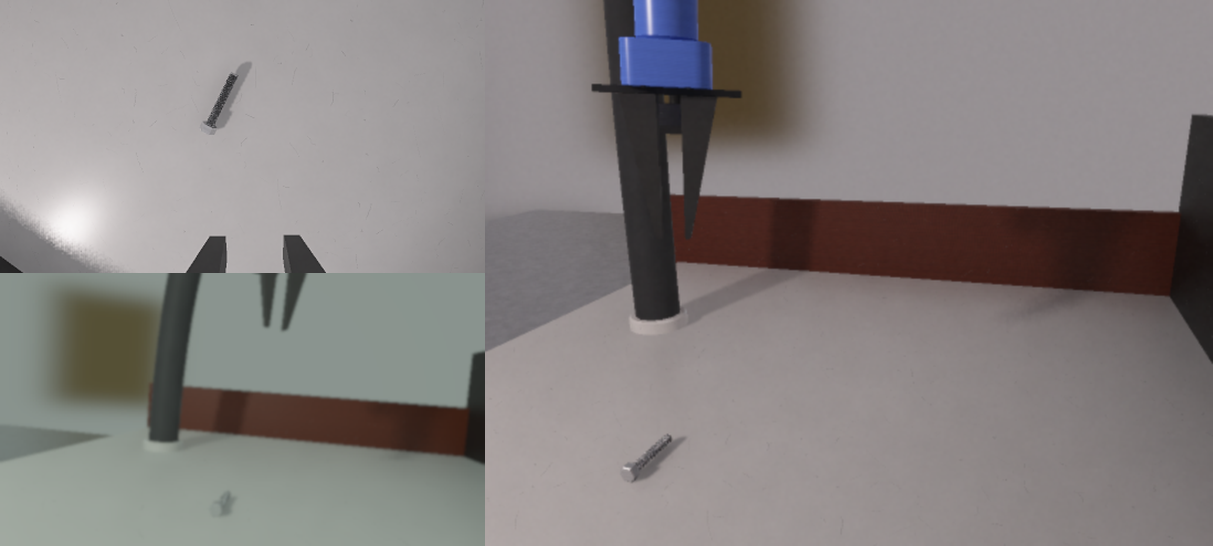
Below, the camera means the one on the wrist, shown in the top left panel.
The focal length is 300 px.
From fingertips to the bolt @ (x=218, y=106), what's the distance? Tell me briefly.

Around 22.8cm, I'd say.

